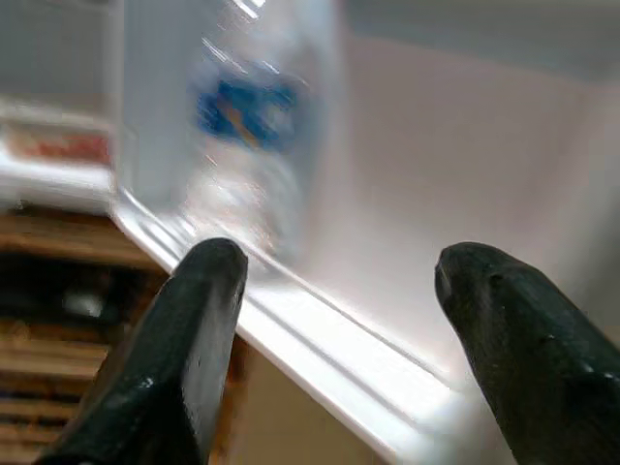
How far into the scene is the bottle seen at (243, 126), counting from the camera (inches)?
9.1
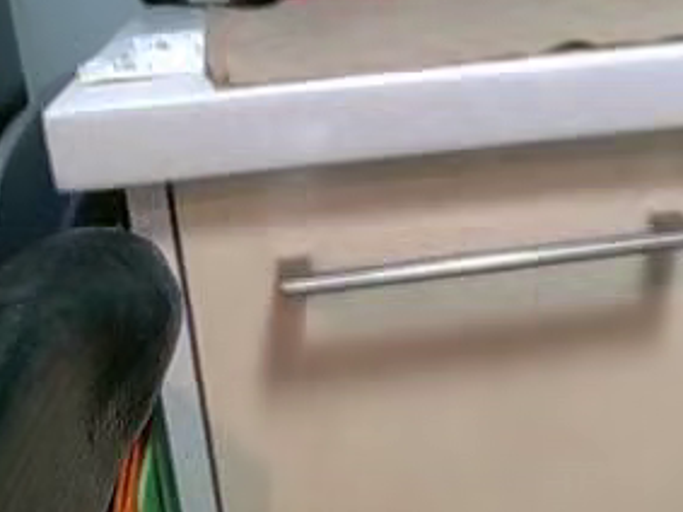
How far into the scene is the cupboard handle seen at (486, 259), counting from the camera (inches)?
18.1
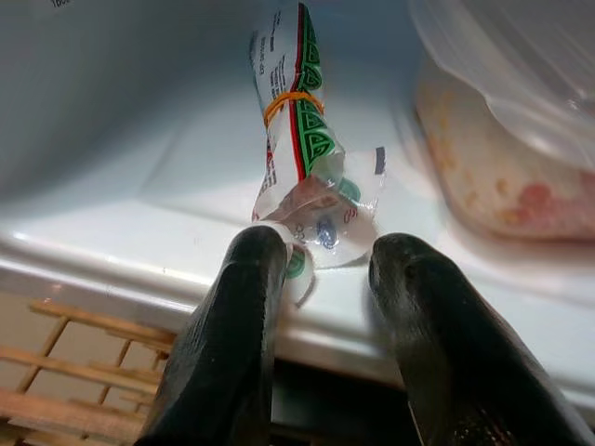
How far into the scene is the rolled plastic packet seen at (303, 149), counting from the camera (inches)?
5.2
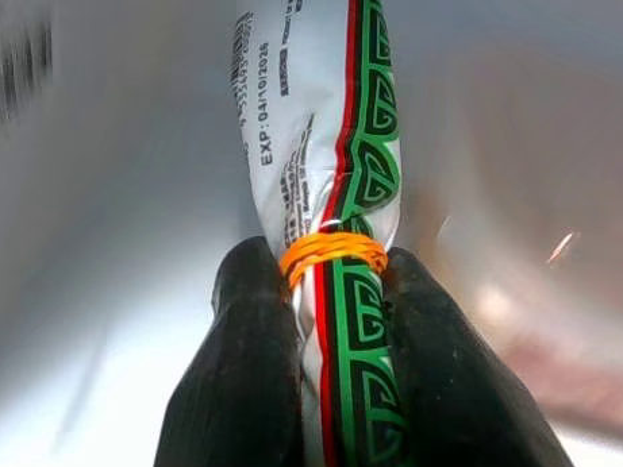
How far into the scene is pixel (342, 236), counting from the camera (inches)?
3.0
